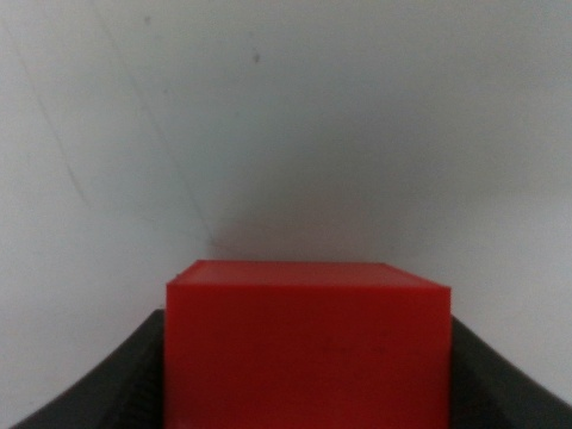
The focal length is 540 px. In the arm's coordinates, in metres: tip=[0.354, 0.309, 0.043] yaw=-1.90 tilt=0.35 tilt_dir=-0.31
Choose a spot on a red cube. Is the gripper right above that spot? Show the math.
Red cube: pixel (304, 347)
Spot straight below the gripper: (296, 357)
Gap right in the image ≈ 0.000 m
Gap up in the image ≈ 0.006 m
Image right, in the arm's axes = (cos(yaw), sin(yaw)) = (cos(-1.90), sin(-1.90)) = (-0.323, -0.946)
Image up, in the arm's axes = (-sin(yaw), cos(yaw)) = (0.946, -0.323)
Move = gap right · image right + gap up · image up = 0.000 · (-0.323, -0.946) + 0.006 · (0.946, -0.323) = (0.006, -0.002) m
Goal = tip + move = (0.354, 0.309) + (0.006, -0.002) = (0.360, 0.307) m
Length of the move = √(0.006² + (-0.002)²) = 0.006 m
Lined up (within 0.02 m)? 0.006 < 0.02, so yes
